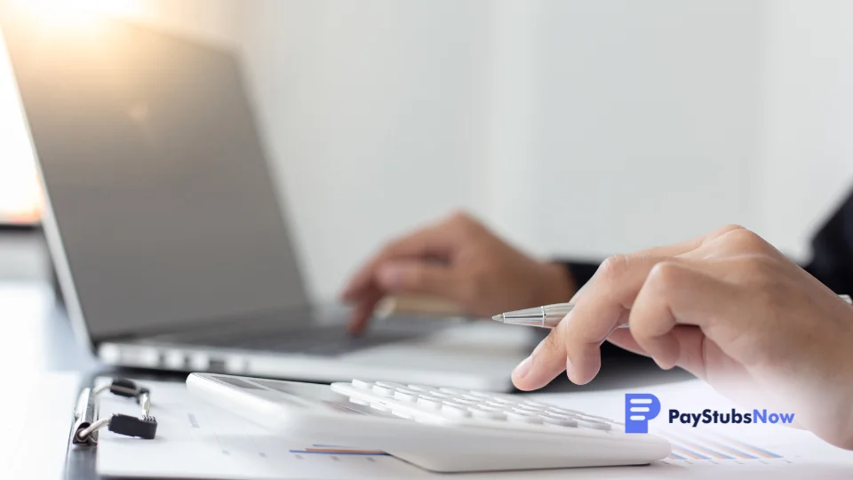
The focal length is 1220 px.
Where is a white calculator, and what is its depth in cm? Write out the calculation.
Pixel: (432, 423)
Edge pixels: (190, 391), (666, 452)
Size in the image = sqrt((666 - 190)^2 + (452 - 391)^2) = 480 px
Real size ≈ 17.0 cm
Depth = focal length * real size / size in the image = 1220 * 17.0 / 480 = 43.2 cm
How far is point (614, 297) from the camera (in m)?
0.45
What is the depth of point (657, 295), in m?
0.43
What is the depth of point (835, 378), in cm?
44.6
